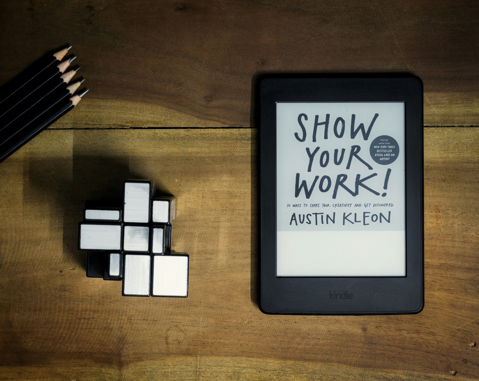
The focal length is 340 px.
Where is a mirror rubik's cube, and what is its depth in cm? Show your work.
Pixel: (134, 243)
Opposite edges: (109, 206), (170, 296)
Apparent size = √((170 − 109)² + (296 − 206)²) = 109 px
True size ≈ 7.0 cm
Depth = focal length × true size ÷ apparent size = 340 × 7.0 ÷ 109 = 21.8 cm
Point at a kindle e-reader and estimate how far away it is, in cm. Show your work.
Pixel: (341, 194)
Opposite edges: (341, 77), (341, 313)
Apparent size = 313 − 77 = 236 px
True size ≈ 16.8 cm
Depth = focal length × true size ÷ apparent size = 340 × 16.8 ÷ 236 = 24.2 cm
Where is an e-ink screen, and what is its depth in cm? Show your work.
Pixel: (339, 189)
Opposite edges: (339, 103), (341, 276)
Apparent size = √((341 − 339)² + (276 − 103)²) = 173 px
True size ≈ 12.3 cm
Depth = focal length × true size ÷ apparent size = 340 × 12.3 ÷ 173 = 24.2 cm
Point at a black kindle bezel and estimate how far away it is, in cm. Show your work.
Pixel: (356, 287)
Opposite edges: (339, 76), (343, 314)
Apparent size = √((343 − 339)² + (314 − 76)²) = 238 px
True size ≈ 16.9 cm
Depth = focal length × true size ÷ apparent size = 340 × 16.9 ÷ 238 = 24.1 cm
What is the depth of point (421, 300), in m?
0.246
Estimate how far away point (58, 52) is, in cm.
24.2
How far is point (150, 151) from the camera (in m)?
0.248
